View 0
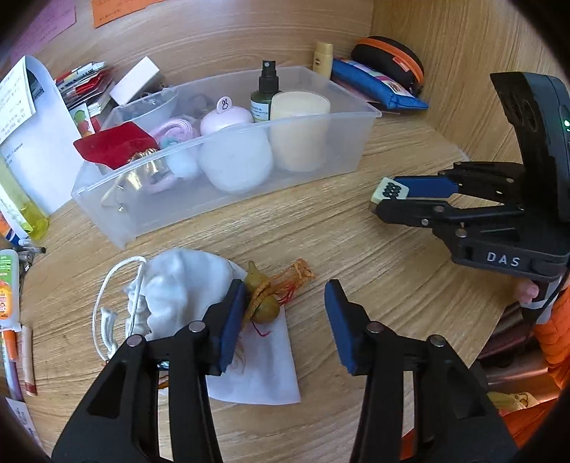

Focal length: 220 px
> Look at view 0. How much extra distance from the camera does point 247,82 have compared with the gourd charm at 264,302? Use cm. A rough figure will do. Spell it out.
Eleven centimetres.
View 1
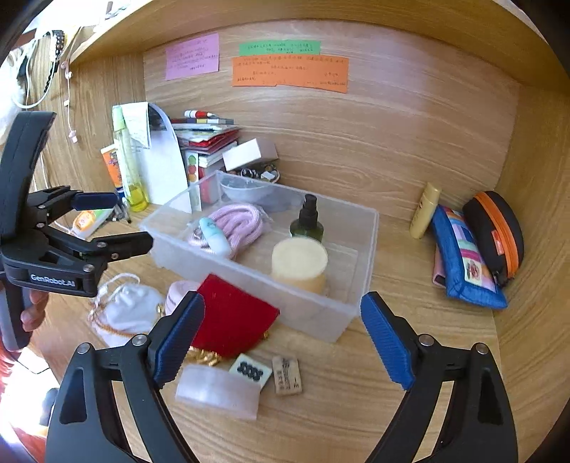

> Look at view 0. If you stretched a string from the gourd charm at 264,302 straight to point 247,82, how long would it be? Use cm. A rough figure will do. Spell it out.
Twenty-six centimetres.
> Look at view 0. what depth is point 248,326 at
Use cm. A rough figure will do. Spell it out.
Eleven centimetres.
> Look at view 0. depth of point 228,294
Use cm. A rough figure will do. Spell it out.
Ten centimetres.
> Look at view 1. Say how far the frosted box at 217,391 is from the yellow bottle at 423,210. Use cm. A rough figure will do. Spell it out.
Thirty-seven centimetres.
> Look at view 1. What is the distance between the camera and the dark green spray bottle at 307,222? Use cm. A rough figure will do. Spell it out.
Twenty-five centimetres.
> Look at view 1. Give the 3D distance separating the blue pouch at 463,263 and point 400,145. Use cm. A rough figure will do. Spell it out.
Twenty-one centimetres.
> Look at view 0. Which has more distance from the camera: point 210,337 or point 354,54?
Point 354,54.
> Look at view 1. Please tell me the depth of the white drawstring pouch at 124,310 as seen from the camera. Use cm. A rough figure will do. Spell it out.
Sixteen centimetres.
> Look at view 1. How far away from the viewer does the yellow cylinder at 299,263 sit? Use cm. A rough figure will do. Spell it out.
Twenty centimetres.
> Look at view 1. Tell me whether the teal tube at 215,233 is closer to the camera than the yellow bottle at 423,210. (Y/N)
Y.
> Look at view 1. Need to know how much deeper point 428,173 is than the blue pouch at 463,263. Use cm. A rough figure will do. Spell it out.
Ten centimetres.
